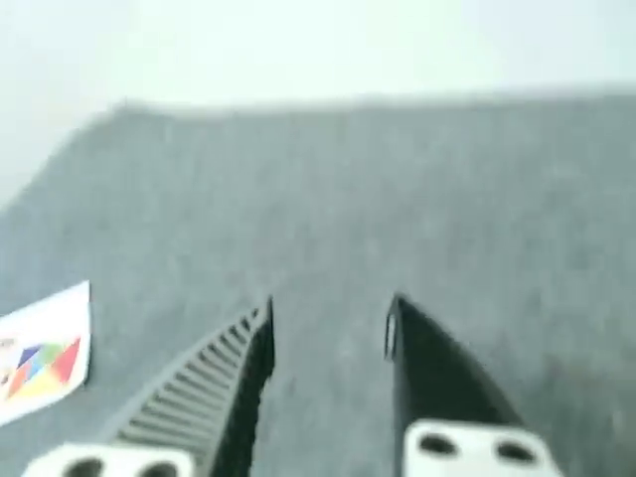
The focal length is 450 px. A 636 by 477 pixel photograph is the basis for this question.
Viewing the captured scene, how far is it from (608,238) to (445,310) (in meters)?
0.119

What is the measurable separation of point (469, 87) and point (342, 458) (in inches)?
12.30

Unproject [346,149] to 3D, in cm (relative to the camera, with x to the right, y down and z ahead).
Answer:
(3.2, -6.8, 36.6)

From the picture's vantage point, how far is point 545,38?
0.346 m

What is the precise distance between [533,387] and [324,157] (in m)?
0.215

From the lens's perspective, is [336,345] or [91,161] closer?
[336,345]

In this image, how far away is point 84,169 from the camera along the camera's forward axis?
382mm

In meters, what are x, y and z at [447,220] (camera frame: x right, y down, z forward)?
(0.098, -0.009, 0.315)

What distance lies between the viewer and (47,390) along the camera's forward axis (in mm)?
268

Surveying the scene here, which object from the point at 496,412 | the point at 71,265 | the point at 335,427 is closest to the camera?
the point at 496,412

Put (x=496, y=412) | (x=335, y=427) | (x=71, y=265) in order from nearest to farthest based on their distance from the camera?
(x=496, y=412) < (x=335, y=427) < (x=71, y=265)

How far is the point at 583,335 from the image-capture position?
257mm

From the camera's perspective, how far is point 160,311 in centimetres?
29.2

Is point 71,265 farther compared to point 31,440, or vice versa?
point 71,265

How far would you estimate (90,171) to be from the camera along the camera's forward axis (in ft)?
1.245

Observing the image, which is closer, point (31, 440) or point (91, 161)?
point (31, 440)

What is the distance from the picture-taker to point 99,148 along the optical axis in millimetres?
395

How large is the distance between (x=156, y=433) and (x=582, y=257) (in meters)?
0.291

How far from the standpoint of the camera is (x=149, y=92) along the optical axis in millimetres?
474

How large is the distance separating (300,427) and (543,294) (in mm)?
165

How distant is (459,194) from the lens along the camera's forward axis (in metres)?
0.327

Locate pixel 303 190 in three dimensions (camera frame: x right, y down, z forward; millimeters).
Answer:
(-3, -33, 344)

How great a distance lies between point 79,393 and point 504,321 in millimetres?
253
